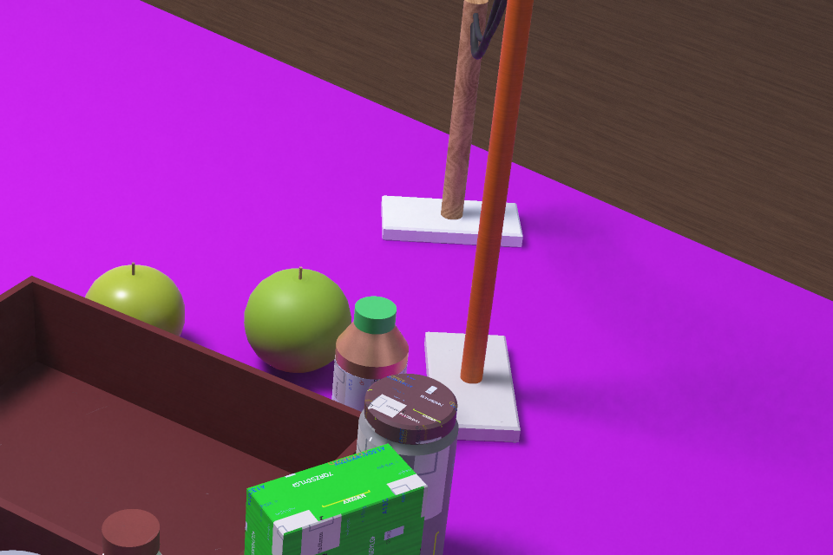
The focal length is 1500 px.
Seen from the camera, the spot at <409, 86> lies at a depth of 3.72 m.
The spot at <379, 314> has a depth from the camera of 1.07 m.
distance from the spot at <409, 86> to the spot at <482, 386> is roughly 2.62 m
